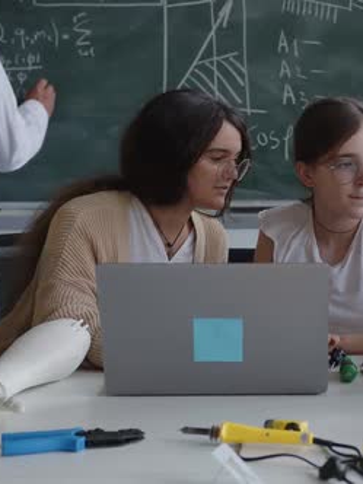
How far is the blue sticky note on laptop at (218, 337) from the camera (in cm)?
159.4
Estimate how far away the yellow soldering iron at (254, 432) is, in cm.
138.6
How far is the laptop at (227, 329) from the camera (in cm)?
158.8
